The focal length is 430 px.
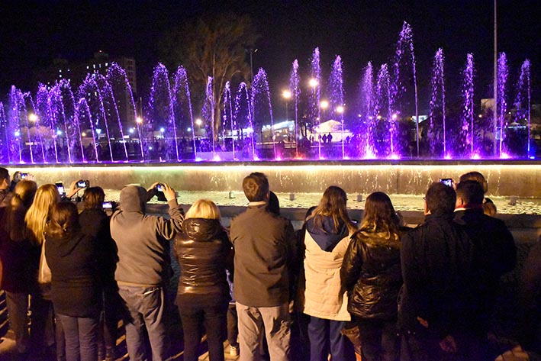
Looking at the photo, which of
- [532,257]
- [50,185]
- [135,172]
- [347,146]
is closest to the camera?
[532,257]

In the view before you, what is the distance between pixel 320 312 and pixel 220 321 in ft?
2.78

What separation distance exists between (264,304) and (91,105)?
227 ft

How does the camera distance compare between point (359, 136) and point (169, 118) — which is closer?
point (359, 136)

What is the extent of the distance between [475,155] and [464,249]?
57.8 feet

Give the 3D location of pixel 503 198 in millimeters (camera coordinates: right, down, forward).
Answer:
(7007, 527, 12883)

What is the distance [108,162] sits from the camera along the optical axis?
1731 centimetres

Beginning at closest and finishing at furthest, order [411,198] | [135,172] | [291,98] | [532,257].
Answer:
[532,257], [411,198], [135,172], [291,98]

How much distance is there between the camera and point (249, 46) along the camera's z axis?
34.1 metres

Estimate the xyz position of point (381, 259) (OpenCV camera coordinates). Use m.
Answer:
(0.84, 0.60, 3.22)

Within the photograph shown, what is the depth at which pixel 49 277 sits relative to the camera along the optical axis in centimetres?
404

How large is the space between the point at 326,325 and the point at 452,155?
1829 centimetres

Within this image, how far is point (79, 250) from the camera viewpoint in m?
3.61

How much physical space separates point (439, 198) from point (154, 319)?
263 cm

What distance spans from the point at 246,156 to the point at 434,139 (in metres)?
9.57

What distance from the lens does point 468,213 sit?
3.25m

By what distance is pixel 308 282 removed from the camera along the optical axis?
360 centimetres

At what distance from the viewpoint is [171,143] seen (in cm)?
3197

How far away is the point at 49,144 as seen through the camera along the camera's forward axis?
38500 millimetres

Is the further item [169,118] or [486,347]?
[169,118]

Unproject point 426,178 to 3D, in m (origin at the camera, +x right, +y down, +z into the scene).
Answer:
(4.95, -0.05, 13.64)

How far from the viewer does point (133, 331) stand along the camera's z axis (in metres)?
3.95

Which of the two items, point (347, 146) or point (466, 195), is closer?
point (466, 195)
